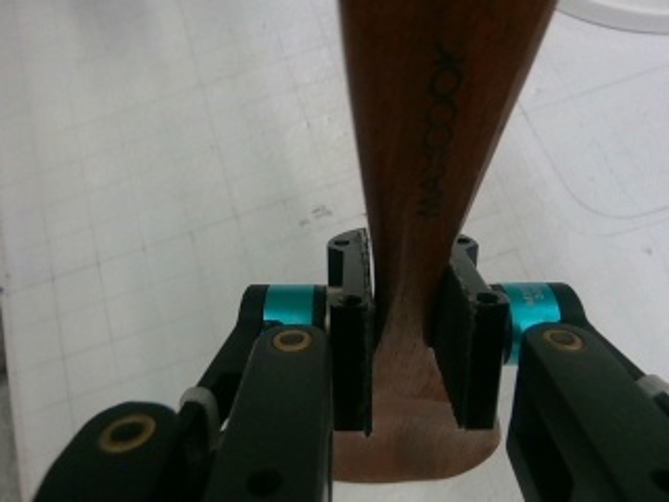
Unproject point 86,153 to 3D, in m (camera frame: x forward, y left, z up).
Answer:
(0.242, 0.130, 0.051)

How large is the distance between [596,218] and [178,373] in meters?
0.204

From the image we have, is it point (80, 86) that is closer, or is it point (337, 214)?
point (337, 214)

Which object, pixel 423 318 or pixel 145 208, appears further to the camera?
pixel 145 208

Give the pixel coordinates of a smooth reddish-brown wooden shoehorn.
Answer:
(431, 134)

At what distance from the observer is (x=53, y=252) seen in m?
0.230

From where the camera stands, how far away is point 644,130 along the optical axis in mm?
213

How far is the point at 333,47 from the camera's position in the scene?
0.243 metres

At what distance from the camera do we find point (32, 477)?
203 mm

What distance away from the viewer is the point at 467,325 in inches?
2.97

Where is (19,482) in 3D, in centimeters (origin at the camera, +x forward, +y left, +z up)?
(20.4, 13.8, -10.2)

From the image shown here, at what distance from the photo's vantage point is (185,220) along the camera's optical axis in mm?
226

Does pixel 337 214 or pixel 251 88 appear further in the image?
pixel 251 88

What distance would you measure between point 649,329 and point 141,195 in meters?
0.245

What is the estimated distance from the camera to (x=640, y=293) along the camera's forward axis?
0.637 ft

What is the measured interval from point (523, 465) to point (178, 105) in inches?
9.25

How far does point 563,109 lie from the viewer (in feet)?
0.722

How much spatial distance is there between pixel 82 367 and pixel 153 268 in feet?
0.179
